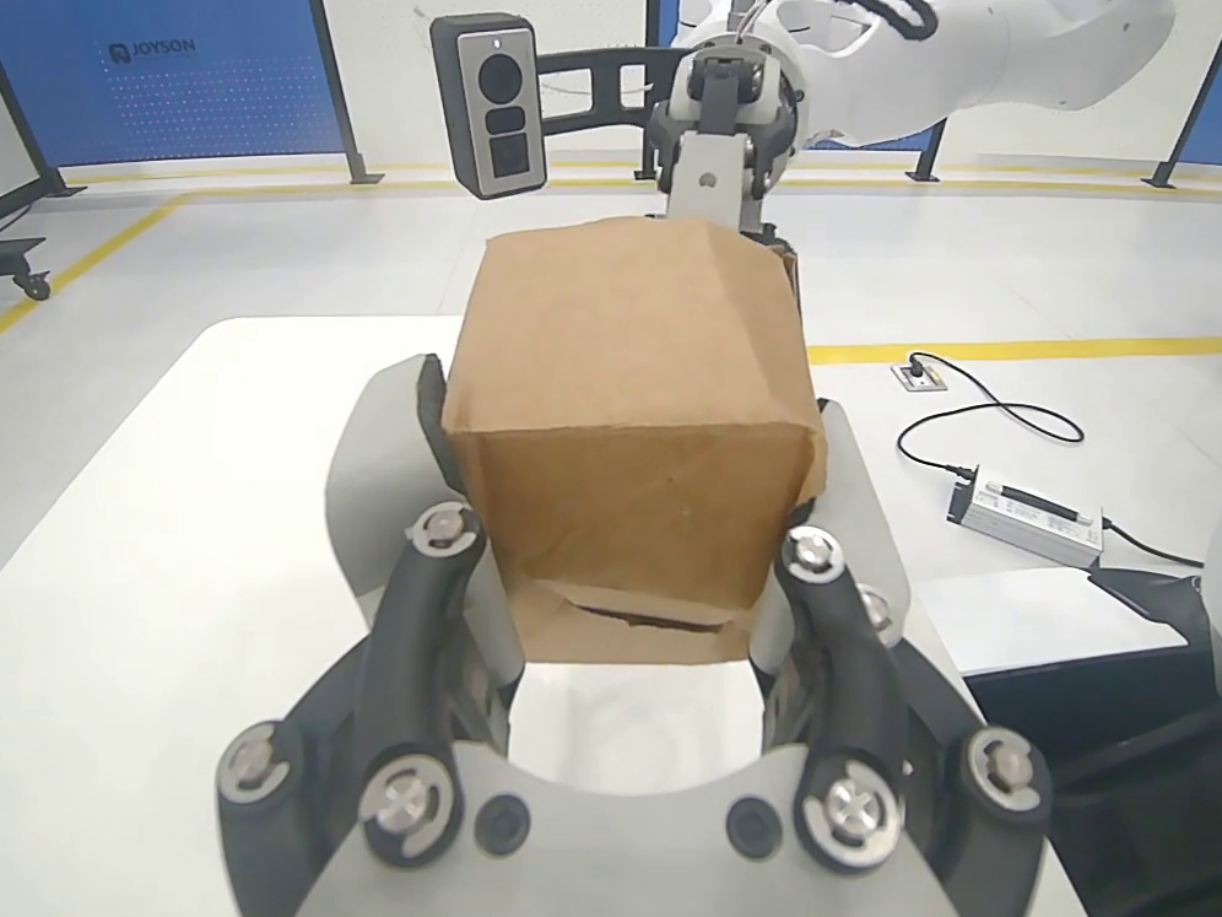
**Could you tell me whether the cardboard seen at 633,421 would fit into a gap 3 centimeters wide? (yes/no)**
No.

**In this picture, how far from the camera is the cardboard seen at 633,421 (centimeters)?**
~9.6 centimeters.

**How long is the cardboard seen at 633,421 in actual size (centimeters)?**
~9.8 centimeters.

